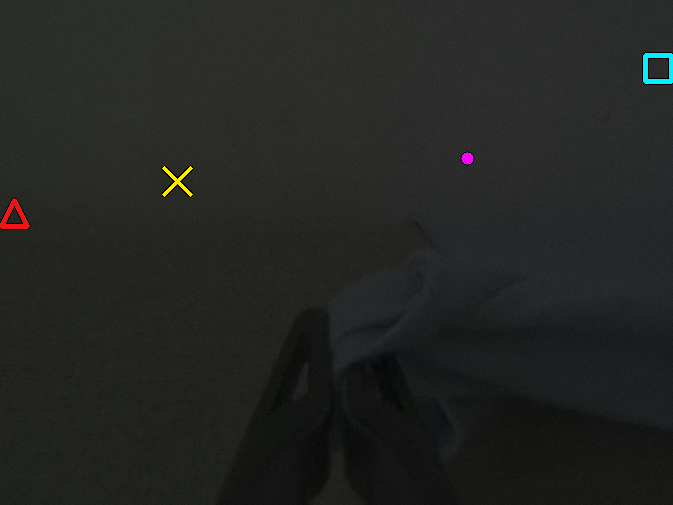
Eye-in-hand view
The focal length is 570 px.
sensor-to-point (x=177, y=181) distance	16.0 in
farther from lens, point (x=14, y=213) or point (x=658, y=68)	point (x=14, y=213)
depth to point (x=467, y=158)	15.9 in
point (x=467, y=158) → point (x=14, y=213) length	12.8 in
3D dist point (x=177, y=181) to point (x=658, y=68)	12.9 in
